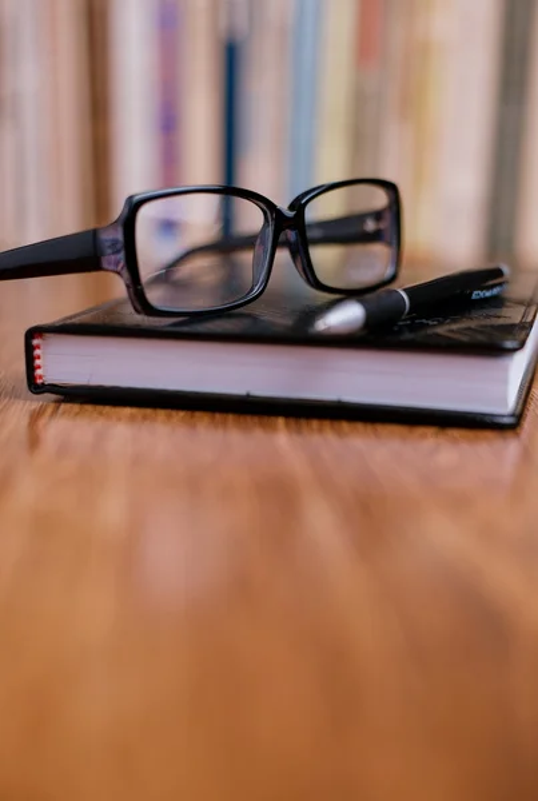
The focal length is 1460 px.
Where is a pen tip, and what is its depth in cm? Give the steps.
Location: (342, 319)
Opposite edges: (313, 327), (365, 311)
Apparent size = sqrt((365 - 313)^2 + (327 - 311)^2) = 54 px
True size: about 2.2 cm
Distance = focal length * true size / apparent size = 1460 * 2.2 / 54 = 59.5 cm
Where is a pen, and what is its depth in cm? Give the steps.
Location: (410, 301)
Opposite edges: (314, 326), (509, 274)
Apparent size = sqrt((509 - 314)^2 + (326 - 274)^2) = 202 px
True size: about 8.6 cm
Distance = focal length * true size / apparent size = 1460 * 8.6 / 202 = 62.2 cm
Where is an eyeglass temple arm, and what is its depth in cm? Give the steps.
Location: (315, 235)
Opposite edges: (166, 264), (387, 222)
Apparent size = sqrt((387 - 166)^2 + (264 - 222)^2) = 225 px
True size: about 14.1 cm
Distance = focal length * true size / apparent size = 1460 * 14.1 / 225 = 91.5 cm
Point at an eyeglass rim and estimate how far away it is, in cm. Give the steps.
Location: (274, 234)
Opposite edges: (124, 252), (399, 223)
Apparent size = sqrt((399 - 124)^2 + (252 - 223)^2) = 277 px
True size: about 12.8 cm
Distance = focal length * true size / apparent size = 1460 * 12.8 / 277 = 67.5 cm
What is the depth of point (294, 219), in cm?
68.6
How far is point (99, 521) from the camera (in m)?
0.51
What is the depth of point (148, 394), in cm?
62.7
